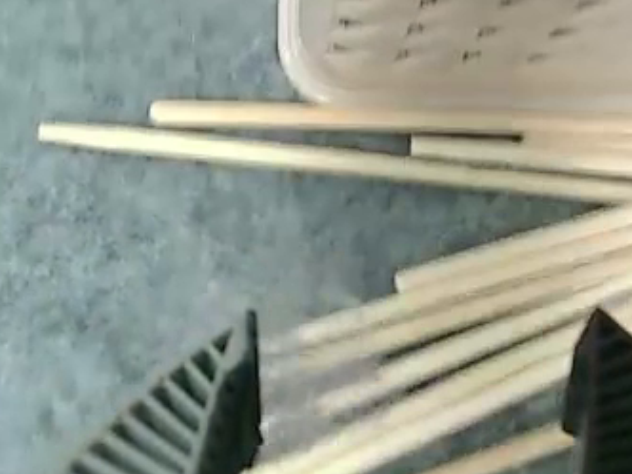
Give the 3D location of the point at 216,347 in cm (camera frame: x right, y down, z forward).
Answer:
(-1.5, 1.6, 12.7)

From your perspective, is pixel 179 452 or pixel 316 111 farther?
pixel 316 111

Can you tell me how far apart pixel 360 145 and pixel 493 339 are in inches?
2.25

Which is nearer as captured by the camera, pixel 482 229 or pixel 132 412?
pixel 132 412

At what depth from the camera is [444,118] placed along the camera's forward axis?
0.210m

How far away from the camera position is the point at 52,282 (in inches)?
8.14

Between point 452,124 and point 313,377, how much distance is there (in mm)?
70

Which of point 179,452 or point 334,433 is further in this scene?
point 334,433

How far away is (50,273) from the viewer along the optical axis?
0.680 feet

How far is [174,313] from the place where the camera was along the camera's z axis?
0.205 meters

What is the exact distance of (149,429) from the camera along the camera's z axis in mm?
107

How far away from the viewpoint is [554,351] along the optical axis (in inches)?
7.71

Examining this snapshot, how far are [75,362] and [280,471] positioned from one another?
0.055m

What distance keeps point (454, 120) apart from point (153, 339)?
0.090 m

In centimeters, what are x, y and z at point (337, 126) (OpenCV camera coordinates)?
(0.5, -2.7, 21.0)

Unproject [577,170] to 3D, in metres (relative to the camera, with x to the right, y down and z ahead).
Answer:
(0.064, -0.016, 0.206)

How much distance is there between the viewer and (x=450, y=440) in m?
0.199

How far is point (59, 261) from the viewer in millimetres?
207

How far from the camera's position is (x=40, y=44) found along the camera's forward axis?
21.5cm

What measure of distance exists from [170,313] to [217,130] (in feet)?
0.151

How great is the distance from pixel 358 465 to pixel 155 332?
57mm
